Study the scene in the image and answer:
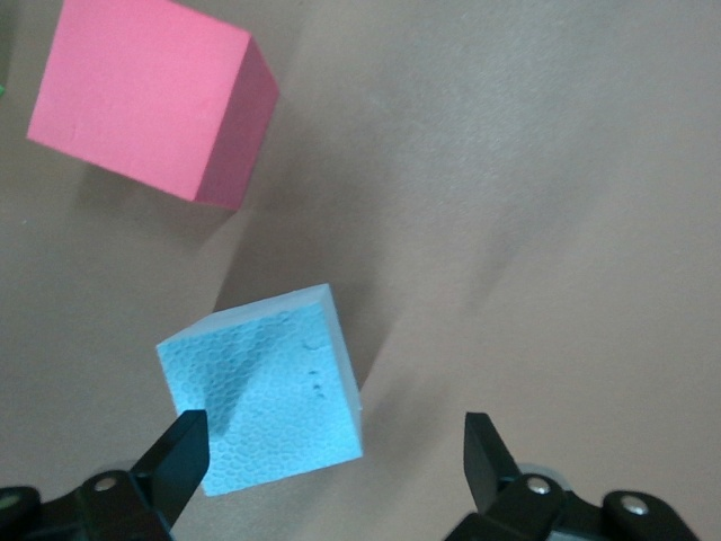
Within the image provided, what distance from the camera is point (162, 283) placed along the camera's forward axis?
0.211m

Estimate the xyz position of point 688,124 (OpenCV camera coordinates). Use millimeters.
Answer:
(156, -72, 207)

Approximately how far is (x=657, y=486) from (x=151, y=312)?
276 mm

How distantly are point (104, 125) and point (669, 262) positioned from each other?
0.253 meters

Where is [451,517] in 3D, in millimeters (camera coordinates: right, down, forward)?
(46, 128, 229)

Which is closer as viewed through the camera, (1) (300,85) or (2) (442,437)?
(1) (300,85)

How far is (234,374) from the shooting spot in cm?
15.2

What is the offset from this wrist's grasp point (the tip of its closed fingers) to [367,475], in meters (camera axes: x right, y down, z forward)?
(0.012, 0.041, 0.061)

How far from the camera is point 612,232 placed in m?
0.213

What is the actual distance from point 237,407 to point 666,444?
0.220m

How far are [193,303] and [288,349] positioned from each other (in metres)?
0.084

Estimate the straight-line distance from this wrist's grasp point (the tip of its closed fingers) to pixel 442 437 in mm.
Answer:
80

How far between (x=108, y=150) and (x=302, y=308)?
0.276 ft

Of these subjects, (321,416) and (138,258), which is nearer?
(321,416)

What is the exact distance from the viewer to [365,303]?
0.214 meters

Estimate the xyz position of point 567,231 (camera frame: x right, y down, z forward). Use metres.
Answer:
(0.099, -0.021, 0.212)

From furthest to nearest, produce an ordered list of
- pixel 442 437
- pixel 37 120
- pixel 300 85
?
pixel 442 437
pixel 300 85
pixel 37 120

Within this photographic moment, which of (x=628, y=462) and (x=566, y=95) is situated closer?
(x=566, y=95)

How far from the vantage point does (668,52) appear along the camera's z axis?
203 mm

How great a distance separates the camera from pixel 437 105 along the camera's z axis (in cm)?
20.4

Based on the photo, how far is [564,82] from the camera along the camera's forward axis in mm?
204

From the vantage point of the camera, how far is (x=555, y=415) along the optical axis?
0.223 m

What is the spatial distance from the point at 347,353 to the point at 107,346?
0.389ft

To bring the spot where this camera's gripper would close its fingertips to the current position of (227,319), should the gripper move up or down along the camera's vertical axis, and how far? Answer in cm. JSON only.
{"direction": "up", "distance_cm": 4.5}

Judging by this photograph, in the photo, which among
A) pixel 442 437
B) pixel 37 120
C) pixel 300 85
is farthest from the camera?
pixel 442 437

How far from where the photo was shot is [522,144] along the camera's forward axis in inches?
8.15

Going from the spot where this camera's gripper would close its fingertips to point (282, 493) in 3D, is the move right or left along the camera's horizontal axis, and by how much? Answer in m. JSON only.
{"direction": "left", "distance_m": 0.032}
